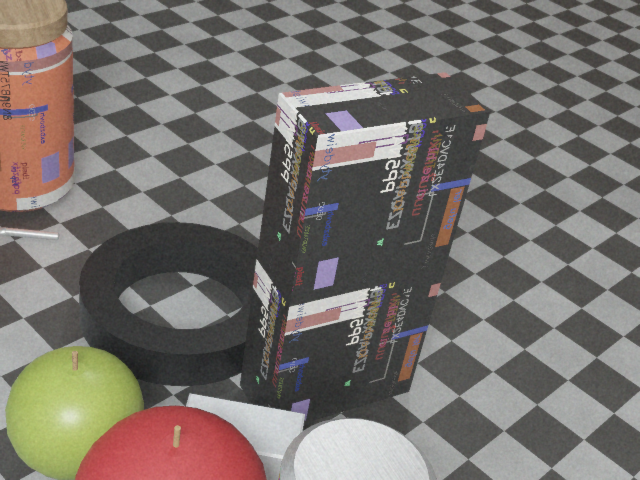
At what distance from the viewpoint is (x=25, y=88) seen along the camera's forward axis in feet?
1.81

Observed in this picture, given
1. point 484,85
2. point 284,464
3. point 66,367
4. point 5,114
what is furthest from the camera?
point 484,85

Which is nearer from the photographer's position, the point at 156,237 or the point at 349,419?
the point at 349,419

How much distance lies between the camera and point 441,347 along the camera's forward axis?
56.5 centimetres

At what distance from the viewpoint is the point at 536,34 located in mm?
950

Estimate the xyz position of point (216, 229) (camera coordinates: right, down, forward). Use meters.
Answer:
(-0.063, -0.006, 0.584)

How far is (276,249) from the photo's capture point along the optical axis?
0.44 metres

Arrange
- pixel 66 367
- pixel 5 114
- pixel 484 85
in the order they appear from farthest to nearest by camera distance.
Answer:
pixel 484 85
pixel 5 114
pixel 66 367

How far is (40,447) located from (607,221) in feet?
1.47

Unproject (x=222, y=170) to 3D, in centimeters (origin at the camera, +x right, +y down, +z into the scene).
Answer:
(-6.9, -4.9, 67.9)

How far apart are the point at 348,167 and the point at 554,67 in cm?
55.1

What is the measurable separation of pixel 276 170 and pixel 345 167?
38 mm

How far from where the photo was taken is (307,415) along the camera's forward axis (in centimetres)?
49.9

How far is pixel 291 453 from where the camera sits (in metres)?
0.32

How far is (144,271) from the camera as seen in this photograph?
0.57 m

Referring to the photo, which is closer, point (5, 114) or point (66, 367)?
point (66, 367)

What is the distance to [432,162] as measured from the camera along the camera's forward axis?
0.42 m

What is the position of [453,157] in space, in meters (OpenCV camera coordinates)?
(0.060, -0.037, 0.430)

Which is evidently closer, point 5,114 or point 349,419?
point 349,419

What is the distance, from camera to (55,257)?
57.9 cm

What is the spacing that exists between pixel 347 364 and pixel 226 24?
0.47 m

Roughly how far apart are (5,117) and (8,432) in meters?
0.21
